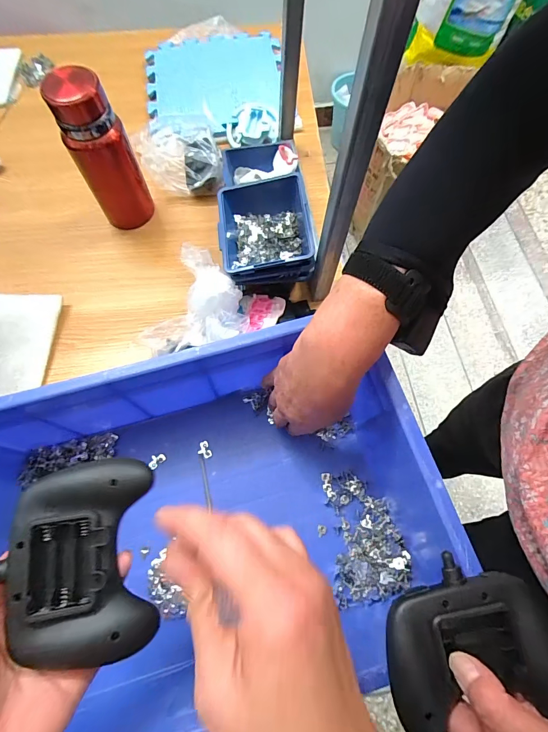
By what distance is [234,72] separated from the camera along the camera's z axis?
2.371ft

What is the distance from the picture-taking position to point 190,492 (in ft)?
1.502

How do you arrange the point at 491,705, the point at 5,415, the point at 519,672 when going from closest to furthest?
the point at 491,705 → the point at 519,672 → the point at 5,415

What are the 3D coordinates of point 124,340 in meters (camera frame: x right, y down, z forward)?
(-0.227, -0.039, 0.539)

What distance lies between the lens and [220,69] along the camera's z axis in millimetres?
728

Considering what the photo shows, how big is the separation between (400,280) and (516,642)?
0.265m

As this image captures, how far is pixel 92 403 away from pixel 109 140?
0.375 meters

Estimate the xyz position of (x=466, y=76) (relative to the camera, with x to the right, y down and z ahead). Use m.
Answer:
(0.744, -1.120, 1.374)

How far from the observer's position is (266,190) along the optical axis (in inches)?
20.64

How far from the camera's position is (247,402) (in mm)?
496

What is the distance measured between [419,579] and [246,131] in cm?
77.0

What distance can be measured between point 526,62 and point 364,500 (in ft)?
1.401

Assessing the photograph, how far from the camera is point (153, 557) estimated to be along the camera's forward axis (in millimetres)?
428

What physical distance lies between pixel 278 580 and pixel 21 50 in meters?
1.145

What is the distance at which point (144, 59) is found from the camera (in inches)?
30.57

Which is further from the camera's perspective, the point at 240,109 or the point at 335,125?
the point at 335,125

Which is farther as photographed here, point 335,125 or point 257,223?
point 335,125

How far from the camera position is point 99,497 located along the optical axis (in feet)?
0.796

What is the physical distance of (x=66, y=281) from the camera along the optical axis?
1.914 feet

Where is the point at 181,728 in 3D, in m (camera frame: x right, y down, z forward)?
(-0.070, 0.271, 0.266)

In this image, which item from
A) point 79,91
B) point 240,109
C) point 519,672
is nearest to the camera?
point 519,672

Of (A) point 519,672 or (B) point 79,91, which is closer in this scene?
(A) point 519,672

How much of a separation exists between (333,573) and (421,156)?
0.436 metres
